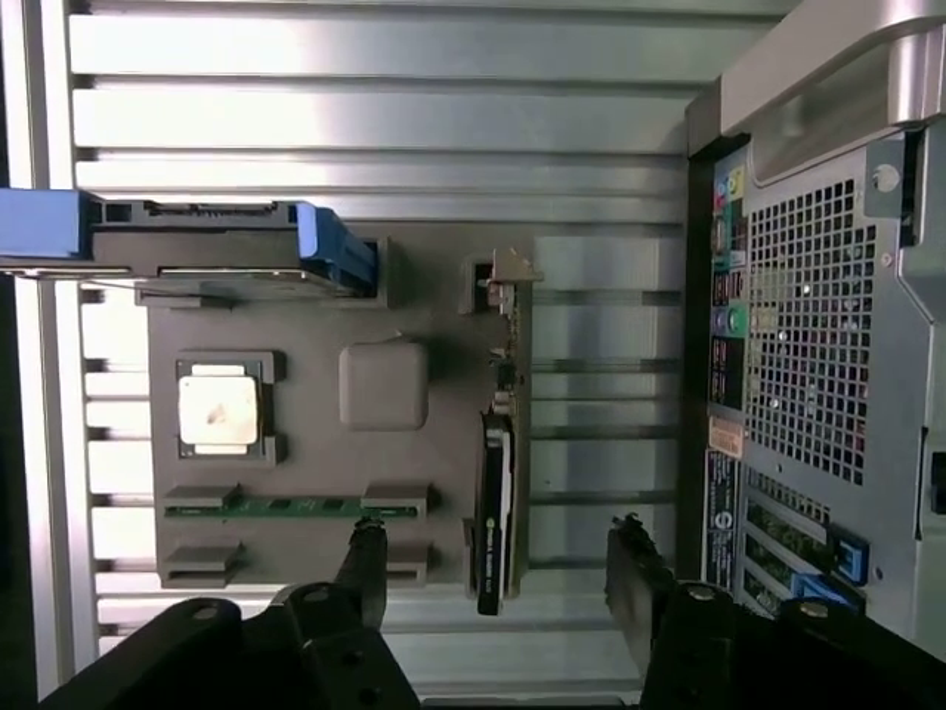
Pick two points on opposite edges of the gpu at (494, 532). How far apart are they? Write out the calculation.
Real size ≈ 9.4 cm
Edges: (491, 615), (499, 415)
Apparent size = √((499 - 491)² + (615 - 415)²) = 200 px
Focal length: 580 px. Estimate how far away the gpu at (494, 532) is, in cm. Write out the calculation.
Distance from the camera = focal length × real size / apparent size = 580 × 9.4 / 200 = 27.3 cm
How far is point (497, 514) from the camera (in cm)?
26.5
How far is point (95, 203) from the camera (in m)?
0.178
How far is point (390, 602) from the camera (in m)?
0.350
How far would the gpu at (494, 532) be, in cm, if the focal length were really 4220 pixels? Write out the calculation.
Distance from the camera = focal length × real size / apparent size = 4220 × 9.4 / 200 = 198.3 cm
